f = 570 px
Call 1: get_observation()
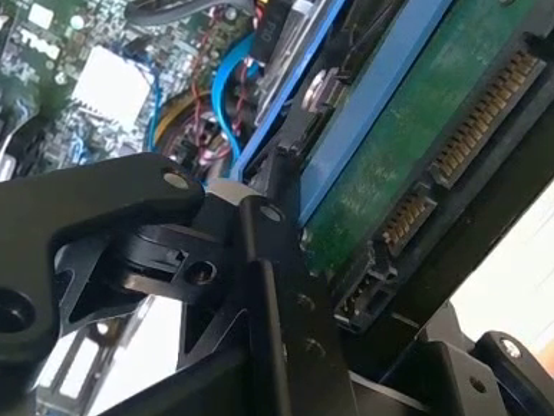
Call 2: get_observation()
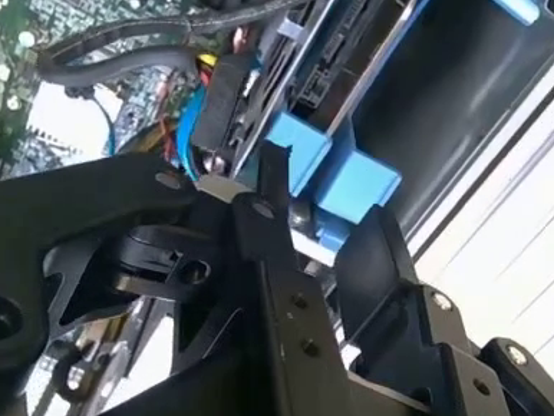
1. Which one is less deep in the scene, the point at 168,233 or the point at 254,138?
The point at 168,233 is nearer the lens.
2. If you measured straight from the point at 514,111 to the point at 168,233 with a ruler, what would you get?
Estimated: 13.1 cm.
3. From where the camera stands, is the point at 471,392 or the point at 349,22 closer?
The closer one is the point at 471,392.
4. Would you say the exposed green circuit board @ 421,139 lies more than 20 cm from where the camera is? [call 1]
No
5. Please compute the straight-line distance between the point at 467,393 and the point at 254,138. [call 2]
About 13.8 cm apart.
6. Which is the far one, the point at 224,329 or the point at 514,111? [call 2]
Probably the point at 514,111.
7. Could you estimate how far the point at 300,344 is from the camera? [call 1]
About 8.2 cm.
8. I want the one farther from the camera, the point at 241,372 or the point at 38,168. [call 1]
The point at 38,168, I'd say.
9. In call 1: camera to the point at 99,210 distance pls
Approximately 9.3 cm.
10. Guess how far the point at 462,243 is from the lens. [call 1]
Somewhere near 10.4 cm.
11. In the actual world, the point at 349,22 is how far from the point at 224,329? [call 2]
Somewhere around 12.6 cm.
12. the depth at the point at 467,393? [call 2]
I'd say 8.8 cm.
